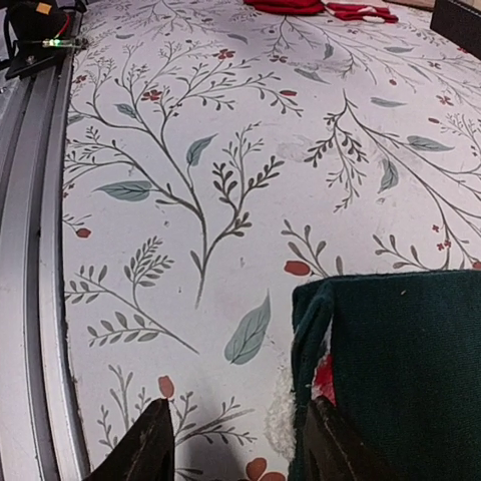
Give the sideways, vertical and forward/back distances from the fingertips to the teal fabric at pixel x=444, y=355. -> From the current fingertip position, the teal fabric is reached by moving 2.8 inches right, 0.3 inches up and 0.4 inches forward.
